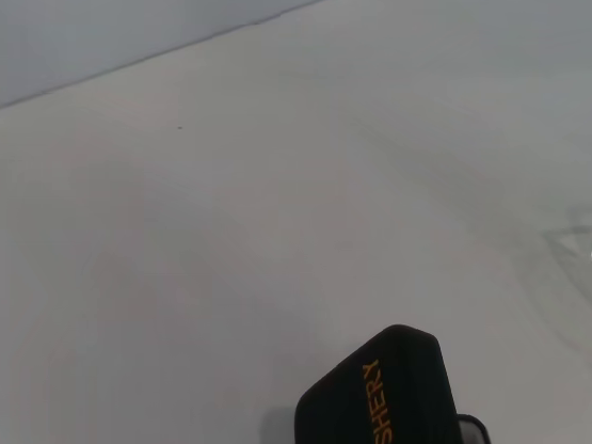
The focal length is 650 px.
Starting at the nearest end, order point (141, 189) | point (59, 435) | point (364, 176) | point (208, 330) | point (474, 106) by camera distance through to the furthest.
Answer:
point (59, 435)
point (208, 330)
point (141, 189)
point (364, 176)
point (474, 106)

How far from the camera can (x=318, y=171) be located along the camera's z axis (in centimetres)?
38.5

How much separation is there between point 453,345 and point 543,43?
1.105 feet

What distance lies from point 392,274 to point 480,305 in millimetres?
46

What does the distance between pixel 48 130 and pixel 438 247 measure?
22.9cm

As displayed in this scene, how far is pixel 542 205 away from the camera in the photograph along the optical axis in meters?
0.40

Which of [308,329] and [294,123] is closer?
[308,329]

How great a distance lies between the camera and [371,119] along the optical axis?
43.2 centimetres

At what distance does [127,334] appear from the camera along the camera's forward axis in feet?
0.94

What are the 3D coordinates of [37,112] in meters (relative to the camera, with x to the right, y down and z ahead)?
(-0.151, -0.064, 0.377)

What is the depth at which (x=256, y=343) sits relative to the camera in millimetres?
295

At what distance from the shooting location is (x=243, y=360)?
0.29 m

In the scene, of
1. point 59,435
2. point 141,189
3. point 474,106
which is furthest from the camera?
point 474,106

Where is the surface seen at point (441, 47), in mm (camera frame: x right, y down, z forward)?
(113, -136, 513)

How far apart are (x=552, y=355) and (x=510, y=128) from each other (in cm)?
18.5

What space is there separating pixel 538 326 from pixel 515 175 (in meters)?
0.12

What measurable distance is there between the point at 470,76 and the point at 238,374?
313mm

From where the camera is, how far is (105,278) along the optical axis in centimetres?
30.5

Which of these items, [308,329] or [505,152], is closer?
[308,329]

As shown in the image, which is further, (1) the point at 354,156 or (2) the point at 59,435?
(1) the point at 354,156

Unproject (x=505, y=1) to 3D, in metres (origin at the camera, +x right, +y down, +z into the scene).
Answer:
(0.186, -0.197, 0.591)

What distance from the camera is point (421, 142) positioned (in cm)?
42.3

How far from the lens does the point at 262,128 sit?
404 mm
